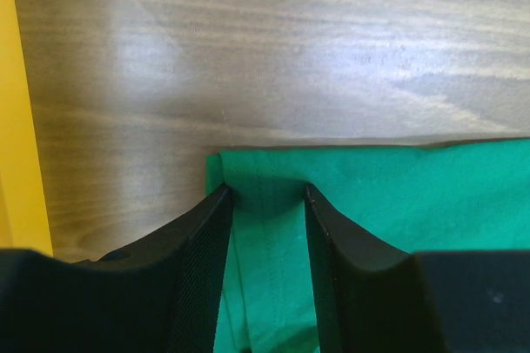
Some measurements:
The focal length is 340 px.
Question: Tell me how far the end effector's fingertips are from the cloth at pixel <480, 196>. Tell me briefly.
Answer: Approximately 4.7 in.

